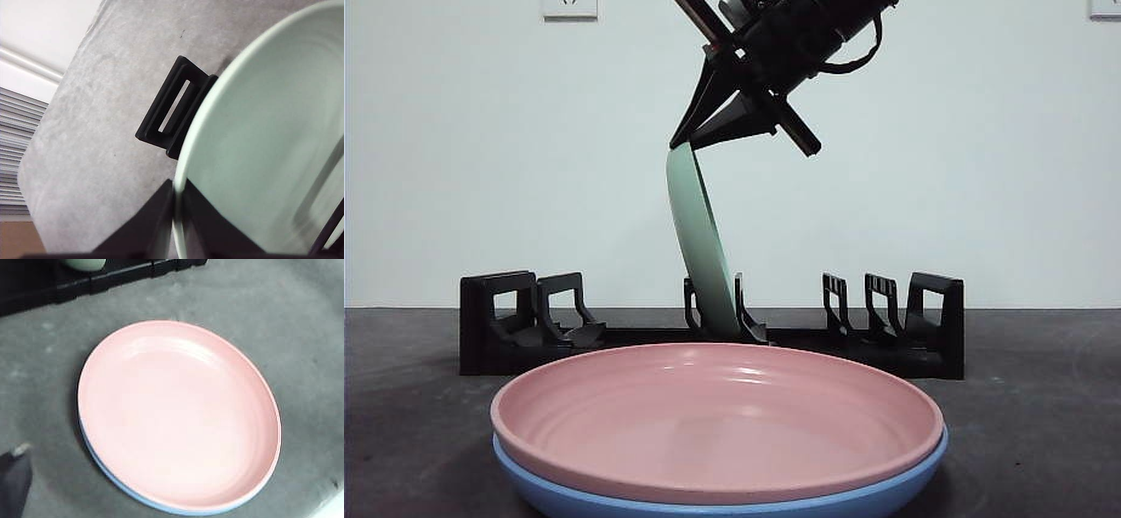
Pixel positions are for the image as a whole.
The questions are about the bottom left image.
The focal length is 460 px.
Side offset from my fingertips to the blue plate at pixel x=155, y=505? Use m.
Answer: left: 0.033 meters
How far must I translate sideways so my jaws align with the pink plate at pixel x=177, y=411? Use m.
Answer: left: 0.019 meters
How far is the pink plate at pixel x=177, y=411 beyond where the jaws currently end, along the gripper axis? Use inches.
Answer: 12.1 inches
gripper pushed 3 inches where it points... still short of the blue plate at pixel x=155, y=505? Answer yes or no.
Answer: yes
